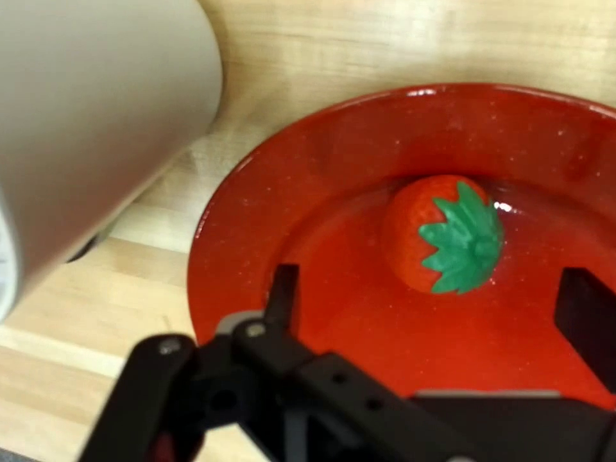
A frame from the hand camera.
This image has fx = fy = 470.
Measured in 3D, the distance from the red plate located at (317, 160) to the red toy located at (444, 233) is 2.1 in.
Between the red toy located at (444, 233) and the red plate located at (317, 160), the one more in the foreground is the red toy.
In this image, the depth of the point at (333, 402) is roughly 3.3 in.
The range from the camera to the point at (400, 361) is 9.3 in.
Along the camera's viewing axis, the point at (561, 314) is 6.0 in out.
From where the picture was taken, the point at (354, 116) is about 6.2 in away.
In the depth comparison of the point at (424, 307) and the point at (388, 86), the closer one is the point at (388, 86).
